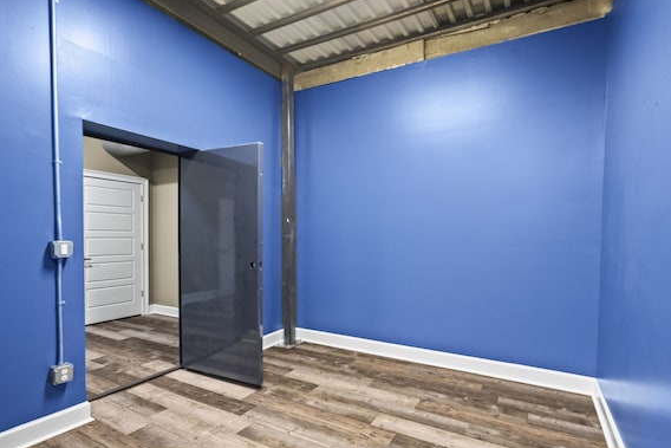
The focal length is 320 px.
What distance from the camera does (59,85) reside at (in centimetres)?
214

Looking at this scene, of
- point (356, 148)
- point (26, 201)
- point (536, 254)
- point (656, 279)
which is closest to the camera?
point (656, 279)

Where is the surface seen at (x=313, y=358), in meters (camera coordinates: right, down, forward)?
(-0.23, 1.42, 3.45)

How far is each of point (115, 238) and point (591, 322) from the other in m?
6.09

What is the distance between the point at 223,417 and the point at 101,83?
2548mm

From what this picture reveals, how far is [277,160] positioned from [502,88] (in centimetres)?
250

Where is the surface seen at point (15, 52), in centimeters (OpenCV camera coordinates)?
(-192, -103, 196)

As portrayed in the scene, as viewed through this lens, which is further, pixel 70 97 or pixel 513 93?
pixel 513 93

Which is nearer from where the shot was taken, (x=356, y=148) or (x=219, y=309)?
(x=219, y=309)

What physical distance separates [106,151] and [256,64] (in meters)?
3.17

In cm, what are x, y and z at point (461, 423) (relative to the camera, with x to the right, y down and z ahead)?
(87, 138, 226)

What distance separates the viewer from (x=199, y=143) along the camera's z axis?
3.05 metres

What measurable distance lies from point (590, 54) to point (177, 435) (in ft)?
13.7

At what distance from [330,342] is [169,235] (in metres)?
3.42

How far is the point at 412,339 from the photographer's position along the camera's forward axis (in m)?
3.37

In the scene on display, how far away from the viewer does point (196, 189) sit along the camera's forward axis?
3.14 meters

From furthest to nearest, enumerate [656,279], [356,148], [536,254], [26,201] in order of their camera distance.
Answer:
1. [356,148]
2. [536,254]
3. [26,201]
4. [656,279]

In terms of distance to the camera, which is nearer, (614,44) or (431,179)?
(614,44)

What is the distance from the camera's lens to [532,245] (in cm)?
283

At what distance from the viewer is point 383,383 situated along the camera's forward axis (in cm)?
287

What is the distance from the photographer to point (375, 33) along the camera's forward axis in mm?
3367

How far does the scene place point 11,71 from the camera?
6.38ft

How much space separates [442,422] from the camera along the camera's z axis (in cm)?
227
